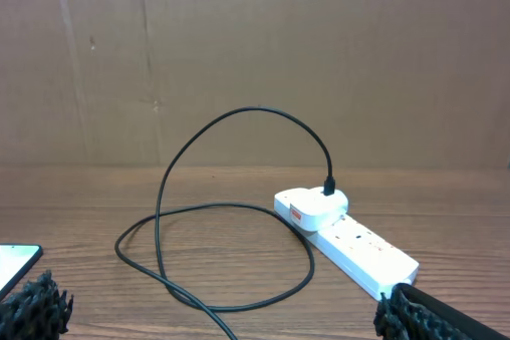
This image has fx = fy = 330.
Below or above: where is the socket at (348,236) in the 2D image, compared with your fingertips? above
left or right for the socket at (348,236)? right
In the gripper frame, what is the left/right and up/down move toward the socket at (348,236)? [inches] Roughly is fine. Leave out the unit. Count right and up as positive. [5, -6]
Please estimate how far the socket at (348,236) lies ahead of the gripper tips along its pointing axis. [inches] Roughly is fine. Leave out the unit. 10
